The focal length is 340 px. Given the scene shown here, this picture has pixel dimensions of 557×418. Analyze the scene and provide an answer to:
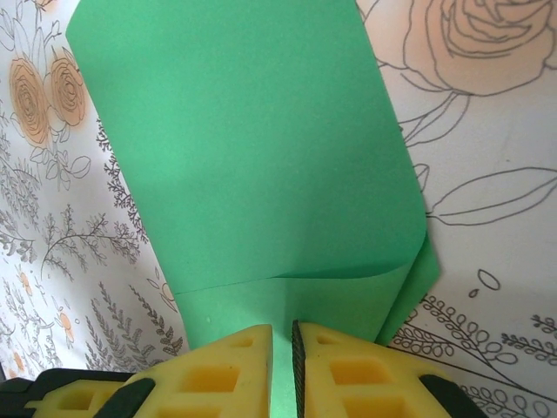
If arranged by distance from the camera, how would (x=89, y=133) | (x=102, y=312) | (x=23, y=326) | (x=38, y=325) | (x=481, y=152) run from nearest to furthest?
(x=481, y=152), (x=89, y=133), (x=102, y=312), (x=38, y=325), (x=23, y=326)

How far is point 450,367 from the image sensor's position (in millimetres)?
71

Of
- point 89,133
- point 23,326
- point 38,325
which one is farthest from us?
point 23,326

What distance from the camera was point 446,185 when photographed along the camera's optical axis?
6.3 centimetres

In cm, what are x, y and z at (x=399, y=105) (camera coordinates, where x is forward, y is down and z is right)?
(6.4, -1.9, 2.3)

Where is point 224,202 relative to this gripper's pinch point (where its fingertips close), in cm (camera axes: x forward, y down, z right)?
(0.4, -3.7, -1.7)

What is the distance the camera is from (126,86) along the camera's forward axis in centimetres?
11.2

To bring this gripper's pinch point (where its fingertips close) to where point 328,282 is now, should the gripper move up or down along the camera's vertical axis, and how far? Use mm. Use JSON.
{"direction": "up", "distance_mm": 18}

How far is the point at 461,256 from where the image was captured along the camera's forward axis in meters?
0.064

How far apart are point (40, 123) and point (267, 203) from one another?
13.5cm

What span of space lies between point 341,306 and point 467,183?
4.1 centimetres

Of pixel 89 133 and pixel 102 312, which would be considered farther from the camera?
pixel 102 312

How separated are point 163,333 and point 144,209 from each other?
2.10 inches

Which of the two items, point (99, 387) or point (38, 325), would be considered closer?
point (99, 387)

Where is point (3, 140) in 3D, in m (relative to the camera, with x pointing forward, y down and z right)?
(0.192, -0.039, -0.158)

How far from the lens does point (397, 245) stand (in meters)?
0.071

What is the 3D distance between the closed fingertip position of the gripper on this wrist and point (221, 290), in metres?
0.027

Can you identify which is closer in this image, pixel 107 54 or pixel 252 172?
pixel 252 172

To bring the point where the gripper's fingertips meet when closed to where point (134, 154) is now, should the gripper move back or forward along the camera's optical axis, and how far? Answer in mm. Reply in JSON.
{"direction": "forward", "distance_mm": 26}

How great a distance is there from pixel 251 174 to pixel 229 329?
0.054 meters

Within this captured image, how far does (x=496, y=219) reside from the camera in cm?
5.9

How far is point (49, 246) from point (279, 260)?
0.546 ft

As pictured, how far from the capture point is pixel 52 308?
0.216 metres

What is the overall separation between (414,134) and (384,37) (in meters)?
0.019

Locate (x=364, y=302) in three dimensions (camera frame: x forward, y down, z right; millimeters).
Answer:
(78, 22, 19)

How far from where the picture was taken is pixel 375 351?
72 millimetres

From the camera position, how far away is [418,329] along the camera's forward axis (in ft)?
0.241
